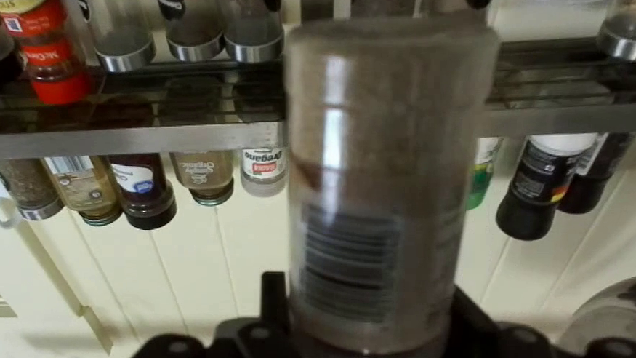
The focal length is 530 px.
the barcode label at column 352, row 241 span across: 0.9 in
camera-to-spice jar at column 187, row 4 distance: 14.6 in
the spice jar at column 187, row 4–the barcode label at column 352, row 241 distance: 12.1 in
the barcode label at column 352, row 241 camera range: 4.8 in
